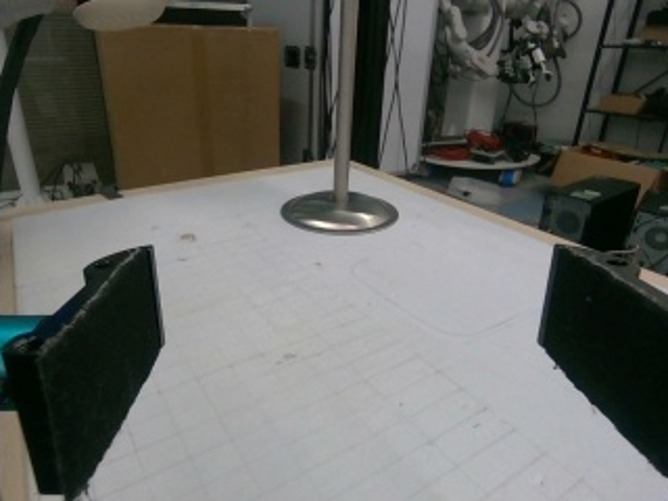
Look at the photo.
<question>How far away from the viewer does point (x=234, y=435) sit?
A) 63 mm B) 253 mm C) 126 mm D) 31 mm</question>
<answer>B</answer>
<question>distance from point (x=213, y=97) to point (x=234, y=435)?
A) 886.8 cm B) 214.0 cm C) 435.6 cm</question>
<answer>B</answer>
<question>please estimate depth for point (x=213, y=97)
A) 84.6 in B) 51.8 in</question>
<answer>A</answer>
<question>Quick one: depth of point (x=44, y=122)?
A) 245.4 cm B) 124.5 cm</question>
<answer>A</answer>
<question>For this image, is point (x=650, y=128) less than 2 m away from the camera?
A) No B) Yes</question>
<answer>A</answer>
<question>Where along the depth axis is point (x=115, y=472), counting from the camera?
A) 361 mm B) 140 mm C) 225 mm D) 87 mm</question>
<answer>C</answer>
